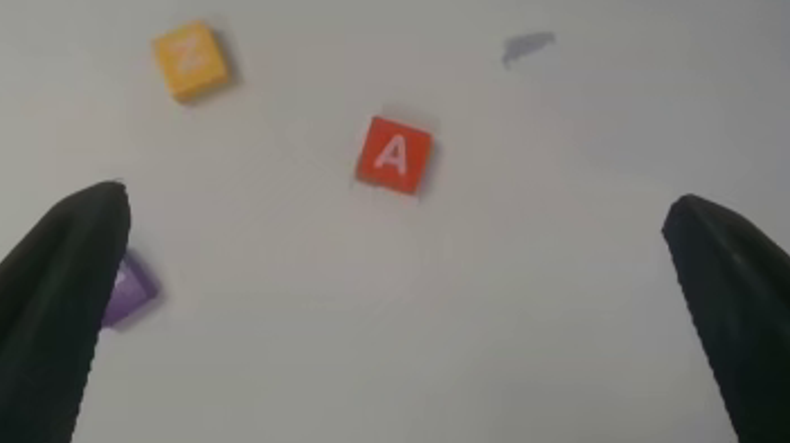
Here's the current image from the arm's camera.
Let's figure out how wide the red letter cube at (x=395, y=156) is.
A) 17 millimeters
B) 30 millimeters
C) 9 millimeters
B
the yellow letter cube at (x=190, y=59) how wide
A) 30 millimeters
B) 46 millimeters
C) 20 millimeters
A
